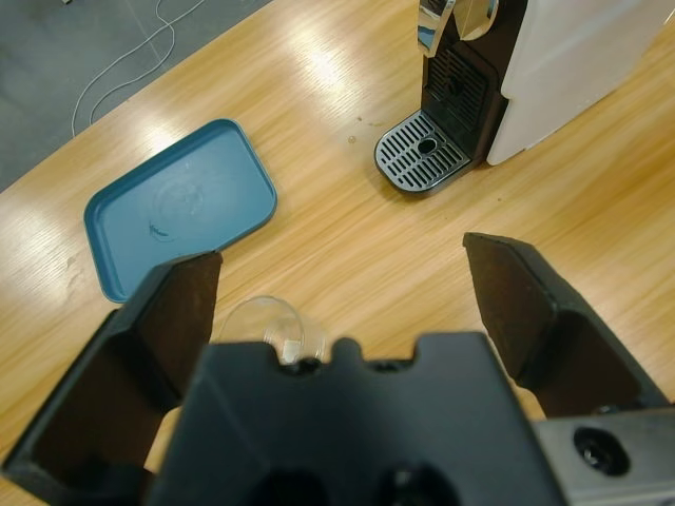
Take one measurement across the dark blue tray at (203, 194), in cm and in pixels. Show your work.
True size ≈ 24.1 cm
Edges: (93, 257), (259, 160)
Apparent size = √((259 − 93)² + (257 − 160)²) = 192 px
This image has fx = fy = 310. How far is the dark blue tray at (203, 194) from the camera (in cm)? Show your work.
Depth = focal length × true size / apparent size = 310 × 24.1 / 192 = 38.9 cm
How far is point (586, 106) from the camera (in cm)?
32.3
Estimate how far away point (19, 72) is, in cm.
186.4
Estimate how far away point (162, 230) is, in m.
0.390
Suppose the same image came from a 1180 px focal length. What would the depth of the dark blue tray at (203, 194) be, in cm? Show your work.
Depth = focal length × true size / apparent size = 1180 × 24.1 / 192 = 148.1 cm
